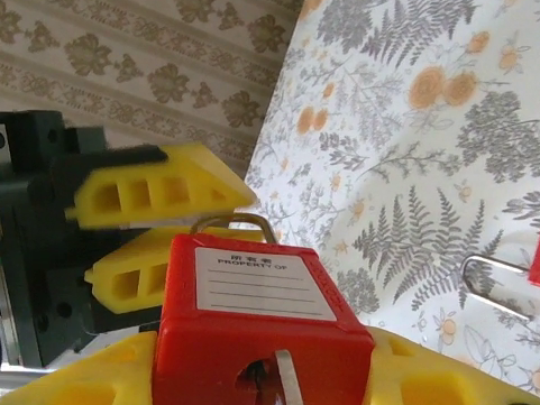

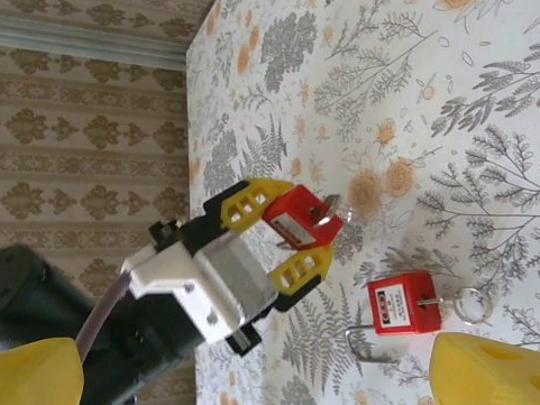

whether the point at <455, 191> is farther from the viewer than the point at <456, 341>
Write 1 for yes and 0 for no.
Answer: 1
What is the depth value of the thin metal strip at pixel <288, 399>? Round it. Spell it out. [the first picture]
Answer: Seven centimetres
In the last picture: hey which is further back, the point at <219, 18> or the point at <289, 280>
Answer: The point at <219, 18>
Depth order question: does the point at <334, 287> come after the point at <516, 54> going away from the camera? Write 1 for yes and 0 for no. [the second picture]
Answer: 1
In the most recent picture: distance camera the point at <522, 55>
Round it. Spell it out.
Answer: Twenty-four centimetres
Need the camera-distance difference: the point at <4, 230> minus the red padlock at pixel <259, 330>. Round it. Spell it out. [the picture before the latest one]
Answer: Eight centimetres
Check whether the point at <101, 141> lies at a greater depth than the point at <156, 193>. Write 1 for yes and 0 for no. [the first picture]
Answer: 1
